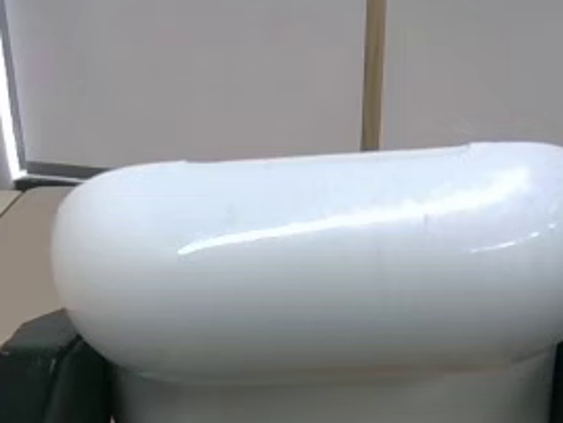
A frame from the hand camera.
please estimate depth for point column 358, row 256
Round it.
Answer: Its depth is about 8 centimetres.
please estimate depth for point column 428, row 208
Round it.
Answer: Its depth is about 8 centimetres.
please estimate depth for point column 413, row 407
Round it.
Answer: Its depth is about 8 centimetres.
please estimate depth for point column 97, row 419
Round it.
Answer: Its depth is about 9 centimetres.
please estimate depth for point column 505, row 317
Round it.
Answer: Its depth is about 8 centimetres.
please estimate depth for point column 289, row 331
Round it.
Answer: Its depth is about 8 centimetres.
